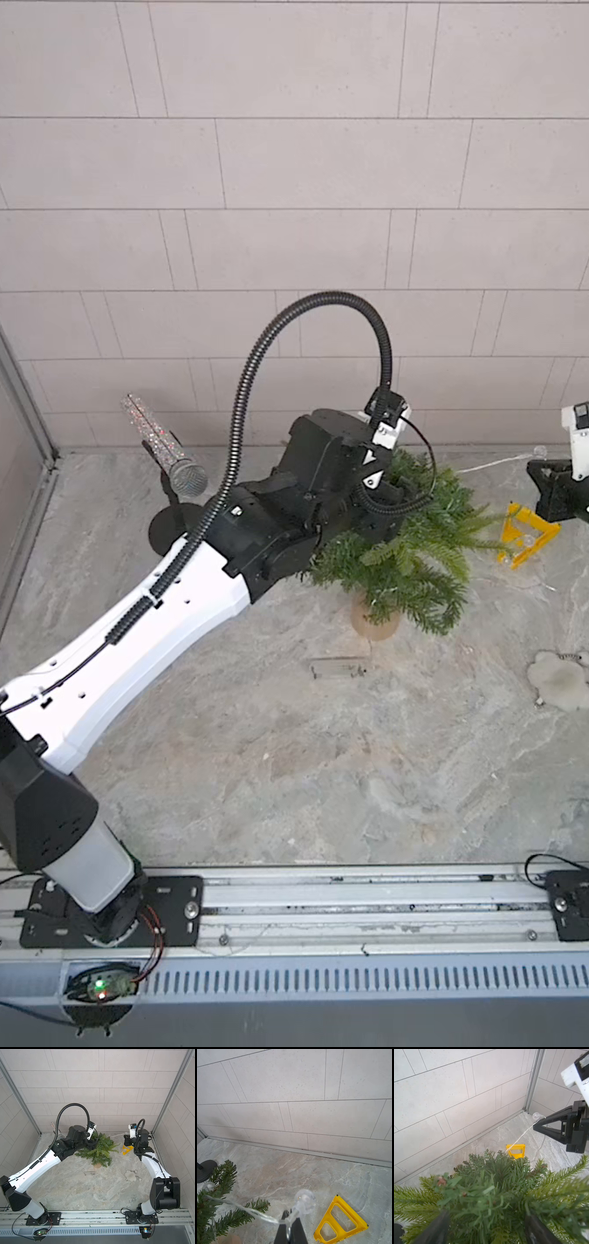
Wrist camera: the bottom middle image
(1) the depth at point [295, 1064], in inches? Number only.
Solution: 11.7
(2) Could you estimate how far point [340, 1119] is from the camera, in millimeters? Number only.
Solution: 362
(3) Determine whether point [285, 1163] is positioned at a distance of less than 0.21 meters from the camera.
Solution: No
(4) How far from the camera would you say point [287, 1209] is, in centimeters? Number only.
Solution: 33.3
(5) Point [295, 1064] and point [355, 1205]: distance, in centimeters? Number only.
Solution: 39.5
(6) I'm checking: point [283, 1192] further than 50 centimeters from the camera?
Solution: No
